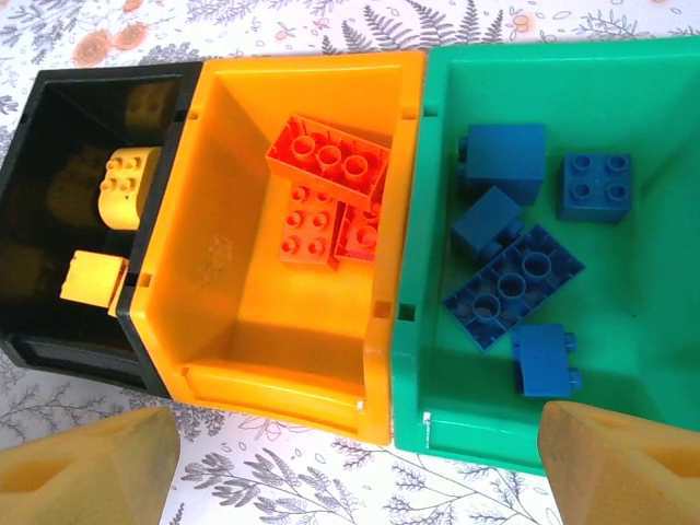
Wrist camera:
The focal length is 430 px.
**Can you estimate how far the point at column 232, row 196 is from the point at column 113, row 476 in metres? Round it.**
0.19

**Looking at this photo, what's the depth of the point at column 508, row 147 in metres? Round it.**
0.22

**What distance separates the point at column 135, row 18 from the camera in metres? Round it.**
0.38

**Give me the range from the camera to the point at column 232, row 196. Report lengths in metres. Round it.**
0.25

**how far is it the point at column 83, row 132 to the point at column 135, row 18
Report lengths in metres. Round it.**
0.16

